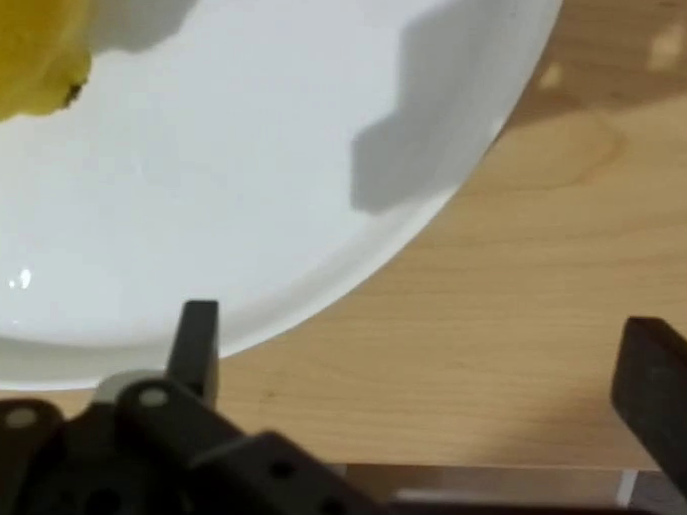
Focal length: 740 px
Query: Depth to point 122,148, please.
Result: ~0.194 m
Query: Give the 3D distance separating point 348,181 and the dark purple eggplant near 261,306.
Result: There isn't a dark purple eggplant in this view.
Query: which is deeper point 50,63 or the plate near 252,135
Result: the plate near 252,135
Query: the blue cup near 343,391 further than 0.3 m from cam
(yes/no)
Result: This photo doesn't show any blue cup.
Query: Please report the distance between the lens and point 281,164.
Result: ~0.201 m
